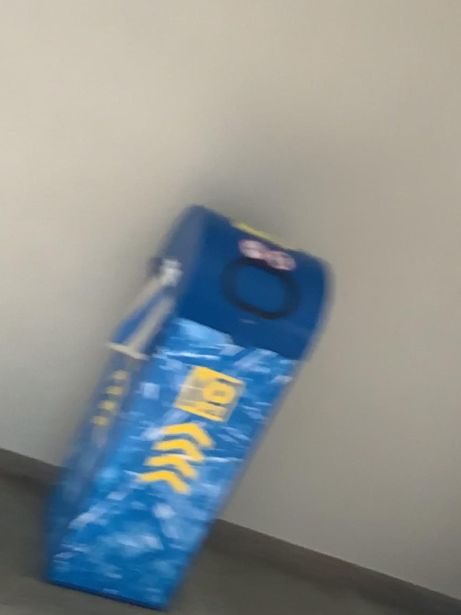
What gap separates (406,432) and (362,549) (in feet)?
1.59

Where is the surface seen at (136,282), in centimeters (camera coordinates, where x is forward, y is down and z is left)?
(260, -7, 28)

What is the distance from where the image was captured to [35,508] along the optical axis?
2.60 meters

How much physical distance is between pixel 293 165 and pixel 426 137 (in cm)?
41

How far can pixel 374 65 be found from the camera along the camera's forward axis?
249 centimetres

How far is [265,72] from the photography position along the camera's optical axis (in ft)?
8.04

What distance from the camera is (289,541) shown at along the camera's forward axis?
9.88 feet

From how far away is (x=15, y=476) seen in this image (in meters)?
2.70

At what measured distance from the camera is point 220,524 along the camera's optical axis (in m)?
2.92

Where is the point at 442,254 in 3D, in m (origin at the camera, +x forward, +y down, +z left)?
(2.73, -0.17, -0.67)

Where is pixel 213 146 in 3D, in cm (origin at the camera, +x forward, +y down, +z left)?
(250, -46, 5)

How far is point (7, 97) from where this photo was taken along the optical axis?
2367mm

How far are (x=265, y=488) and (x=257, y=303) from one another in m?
1.00

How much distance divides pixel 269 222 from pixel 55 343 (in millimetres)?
746

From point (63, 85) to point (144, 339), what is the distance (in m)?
0.73

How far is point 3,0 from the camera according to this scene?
2284mm

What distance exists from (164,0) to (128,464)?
1235mm

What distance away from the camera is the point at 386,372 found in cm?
284
